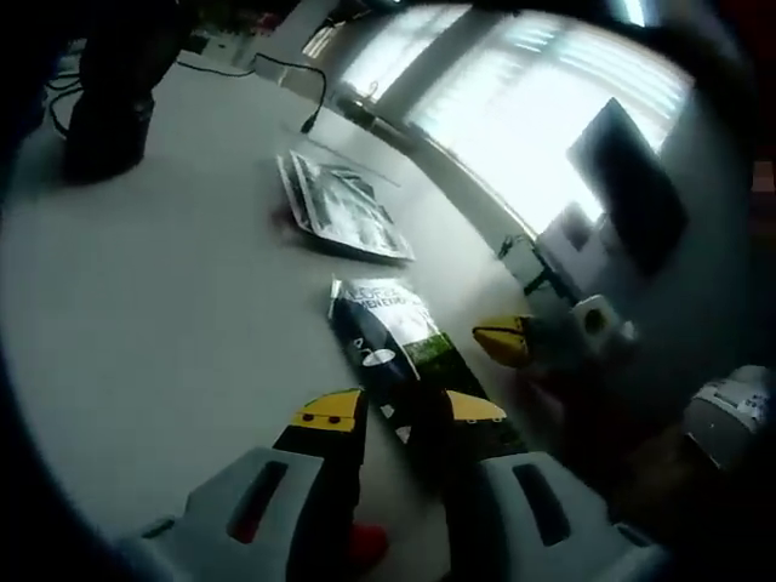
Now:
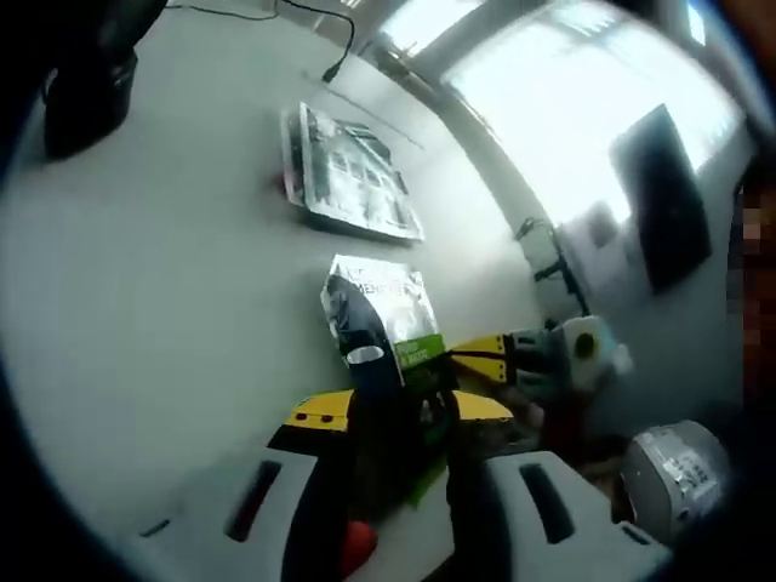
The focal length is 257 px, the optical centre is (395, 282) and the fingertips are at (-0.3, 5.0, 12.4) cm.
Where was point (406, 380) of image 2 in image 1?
[421, 374]
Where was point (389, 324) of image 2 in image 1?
[395, 331]
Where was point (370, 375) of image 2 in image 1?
[383, 374]
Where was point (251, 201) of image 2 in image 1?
[260, 232]
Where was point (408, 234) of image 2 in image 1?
[400, 254]
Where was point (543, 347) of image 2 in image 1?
[555, 326]
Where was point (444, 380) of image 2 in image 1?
[456, 373]
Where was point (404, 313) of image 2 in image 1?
[407, 321]
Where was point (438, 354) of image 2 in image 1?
[445, 350]
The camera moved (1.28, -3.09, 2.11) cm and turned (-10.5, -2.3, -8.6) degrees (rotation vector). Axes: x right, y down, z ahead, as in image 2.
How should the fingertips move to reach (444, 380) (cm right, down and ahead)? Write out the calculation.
Match in image 1: (456, 373)
Lens distortion: small
Without the rotation = (456, 373) rotated by (10.5, 2.3, 8.6) degrees = (453, 332)
Shift in y = 332 - 380 = -48 px
Pixels from centre = 332 - 282 = 50 px
Depth = (focal length * move down - pixels from centre * move ahead) / shift = (257 * (-3.09) - 50 * 2.11) / (-48) = (-794.13 - 105.5) / (-48) = -899.63 / (-48) = 18.7 cm
Right of the camera: about 3.8 cm
Down from the camera: about 7.7 cm
Offset = (right, down, depth) - fingertips = (3.8, 7.7, 18.7) - (-0.3, 5.0, 12.4) = (4.1, 2.7, 6.3) cm
Is that point where the fingertips would close? no
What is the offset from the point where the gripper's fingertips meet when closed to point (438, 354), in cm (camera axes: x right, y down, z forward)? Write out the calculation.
Match in image 1: (445, 350)
Lens distortion: small
Without the rotation = (445, 350) rotated by (10.5, 2.3, 8.6) degrees = (447, 309)
Shift in y = 309 - 354 = -45 px
Pixels from centre = 309 - 282 = 27 px
Depth = (focal length * move down - pixels from centre * move ahead) / shift = (257 * (-3.09) - 27 * 2.11) / (-45) = (-794.13 - 56.97) / (-45) = -851.1 / (-45) = 18.9 cm
Right of the camera: about 3.2 cm
Down from the camera: about 5.5 cm
Offset = (right, down, depth) - fingertips = (3.2, 5.5, 18.9) - (-0.3, 5.0, 12.4) = (3.5, 0.5, 6.5) cm
Is that point where the fingertips would close? no
